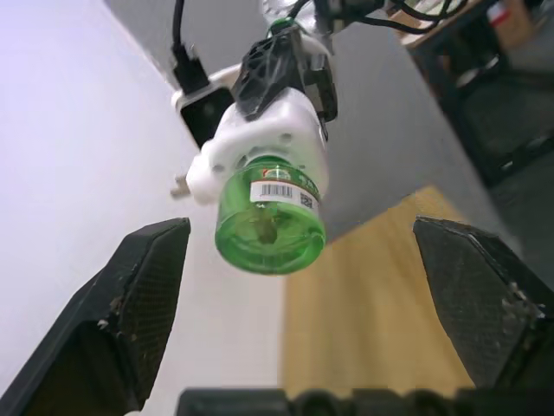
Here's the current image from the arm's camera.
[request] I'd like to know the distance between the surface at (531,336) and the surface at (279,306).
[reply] 59 cm
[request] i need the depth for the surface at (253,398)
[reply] 5 cm
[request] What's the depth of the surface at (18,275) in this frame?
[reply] 28 cm
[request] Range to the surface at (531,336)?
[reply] 6 cm
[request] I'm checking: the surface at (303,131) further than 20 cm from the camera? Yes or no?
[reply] no
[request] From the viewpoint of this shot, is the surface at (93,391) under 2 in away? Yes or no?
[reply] no
